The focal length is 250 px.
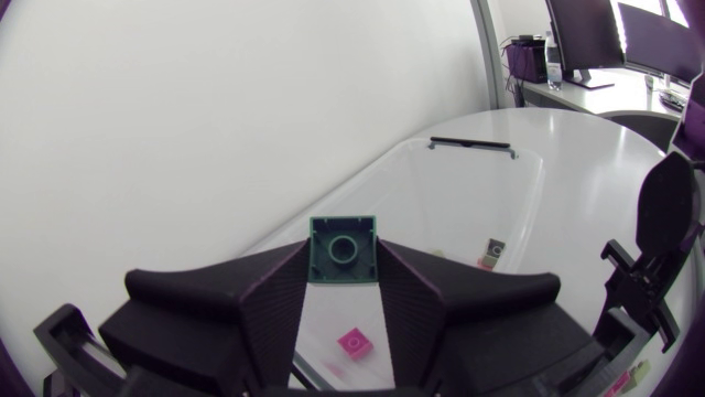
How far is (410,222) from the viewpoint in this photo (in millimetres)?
343

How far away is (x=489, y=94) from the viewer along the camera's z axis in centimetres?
80.3

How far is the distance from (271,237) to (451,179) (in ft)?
1.346

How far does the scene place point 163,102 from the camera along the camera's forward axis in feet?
1.206

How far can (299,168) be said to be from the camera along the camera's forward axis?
1.933ft

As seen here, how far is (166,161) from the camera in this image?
39.7cm

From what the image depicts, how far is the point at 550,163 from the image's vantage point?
0.429m

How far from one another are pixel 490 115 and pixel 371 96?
451 mm

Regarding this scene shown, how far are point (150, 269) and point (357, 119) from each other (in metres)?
0.640

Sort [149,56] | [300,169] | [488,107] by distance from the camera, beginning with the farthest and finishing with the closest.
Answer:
[488,107] > [300,169] > [149,56]

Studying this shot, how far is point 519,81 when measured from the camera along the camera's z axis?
1.033 metres

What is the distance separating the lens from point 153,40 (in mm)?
317

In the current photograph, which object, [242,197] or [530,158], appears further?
[242,197]

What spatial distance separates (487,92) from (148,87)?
1536 millimetres

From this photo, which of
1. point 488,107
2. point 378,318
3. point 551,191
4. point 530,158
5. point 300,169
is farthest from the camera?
point 488,107

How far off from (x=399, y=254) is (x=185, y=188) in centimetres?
48.3

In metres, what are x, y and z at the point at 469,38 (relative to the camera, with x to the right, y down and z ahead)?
(0.661, -0.734, 1.020)

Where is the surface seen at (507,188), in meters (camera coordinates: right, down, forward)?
(0.196, 0.010, 0.250)

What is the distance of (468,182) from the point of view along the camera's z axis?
28.6 cm

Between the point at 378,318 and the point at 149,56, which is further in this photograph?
the point at 149,56

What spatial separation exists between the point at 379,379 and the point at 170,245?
460 mm

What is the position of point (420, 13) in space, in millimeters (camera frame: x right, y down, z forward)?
(296, -629, 763)

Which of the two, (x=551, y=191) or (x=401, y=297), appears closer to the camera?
(x=401, y=297)
